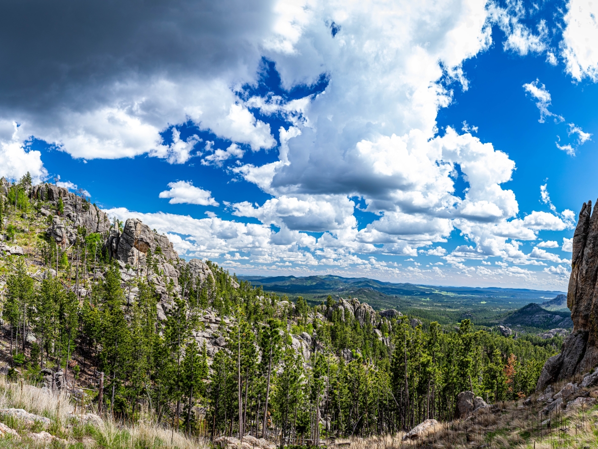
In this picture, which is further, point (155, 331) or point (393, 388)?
point (155, 331)

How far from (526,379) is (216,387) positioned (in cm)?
5118

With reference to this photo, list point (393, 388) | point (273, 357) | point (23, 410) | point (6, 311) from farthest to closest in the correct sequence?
point (6, 311), point (393, 388), point (273, 357), point (23, 410)

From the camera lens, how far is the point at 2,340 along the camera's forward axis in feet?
218

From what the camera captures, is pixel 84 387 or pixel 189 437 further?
pixel 84 387

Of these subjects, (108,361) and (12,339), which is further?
(12,339)

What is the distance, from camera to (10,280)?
70.5 m

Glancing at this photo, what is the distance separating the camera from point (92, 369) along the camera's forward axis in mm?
66005

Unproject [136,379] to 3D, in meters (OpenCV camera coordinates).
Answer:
(-20.19, 18.93, 48.53)

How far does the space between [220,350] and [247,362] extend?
4.65 meters

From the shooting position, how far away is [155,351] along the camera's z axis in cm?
4736

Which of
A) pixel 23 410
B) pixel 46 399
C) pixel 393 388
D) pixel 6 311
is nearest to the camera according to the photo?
pixel 23 410

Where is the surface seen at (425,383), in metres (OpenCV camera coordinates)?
(14.51, 18.65, 47.79)

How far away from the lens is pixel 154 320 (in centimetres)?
7097

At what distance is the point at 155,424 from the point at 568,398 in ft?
64.5

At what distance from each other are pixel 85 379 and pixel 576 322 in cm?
6479

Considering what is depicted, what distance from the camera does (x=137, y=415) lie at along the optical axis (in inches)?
1258

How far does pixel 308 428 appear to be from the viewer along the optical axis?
2099 inches

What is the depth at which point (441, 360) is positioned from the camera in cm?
6307

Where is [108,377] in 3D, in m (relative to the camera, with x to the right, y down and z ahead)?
(-23.69, 18.84, 48.65)

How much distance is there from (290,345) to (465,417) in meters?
56.0

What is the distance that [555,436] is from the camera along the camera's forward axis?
15.4m

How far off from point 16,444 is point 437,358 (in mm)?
62821
